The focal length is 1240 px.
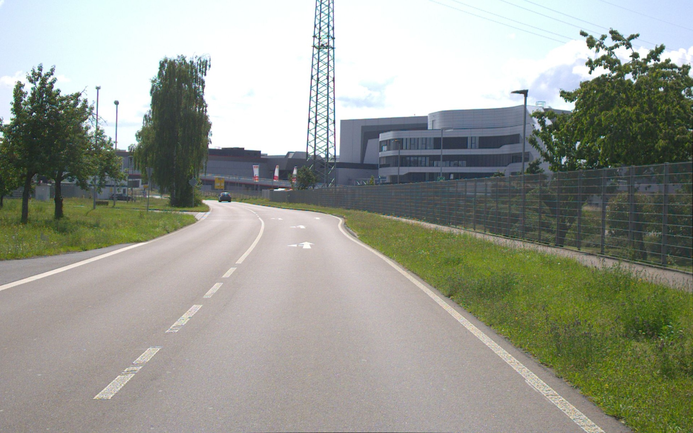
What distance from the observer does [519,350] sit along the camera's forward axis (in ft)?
39.8

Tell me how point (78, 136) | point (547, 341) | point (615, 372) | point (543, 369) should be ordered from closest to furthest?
point (615, 372) < point (543, 369) < point (547, 341) < point (78, 136)

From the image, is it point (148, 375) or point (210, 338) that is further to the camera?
point (210, 338)

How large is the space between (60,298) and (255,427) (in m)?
10.4

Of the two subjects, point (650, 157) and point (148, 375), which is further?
point (650, 157)

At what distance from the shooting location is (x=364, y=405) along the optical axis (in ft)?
29.2

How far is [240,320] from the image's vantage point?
14896mm

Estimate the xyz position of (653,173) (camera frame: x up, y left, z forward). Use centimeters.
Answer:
(83, -666, 2660)

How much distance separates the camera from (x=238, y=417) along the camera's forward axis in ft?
27.8

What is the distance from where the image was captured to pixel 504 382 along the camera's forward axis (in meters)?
10.1

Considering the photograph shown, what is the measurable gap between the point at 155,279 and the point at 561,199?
17.2 metres

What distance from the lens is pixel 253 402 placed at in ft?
29.6

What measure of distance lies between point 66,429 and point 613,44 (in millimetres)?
27331

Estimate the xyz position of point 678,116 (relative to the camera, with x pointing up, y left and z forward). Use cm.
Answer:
(242, -851, 3143)

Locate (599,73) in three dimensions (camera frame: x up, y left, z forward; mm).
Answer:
(3724, -6891, 33359)

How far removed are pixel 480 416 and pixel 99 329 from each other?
6475 mm

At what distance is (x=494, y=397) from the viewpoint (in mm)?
9380

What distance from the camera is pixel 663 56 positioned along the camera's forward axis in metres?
36.2

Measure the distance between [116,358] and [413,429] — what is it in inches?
170

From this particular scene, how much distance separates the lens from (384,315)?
15.6m

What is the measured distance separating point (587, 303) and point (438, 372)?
5653 millimetres

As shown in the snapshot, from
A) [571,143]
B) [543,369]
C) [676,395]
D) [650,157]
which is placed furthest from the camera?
[571,143]

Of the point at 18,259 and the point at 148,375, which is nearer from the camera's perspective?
the point at 148,375
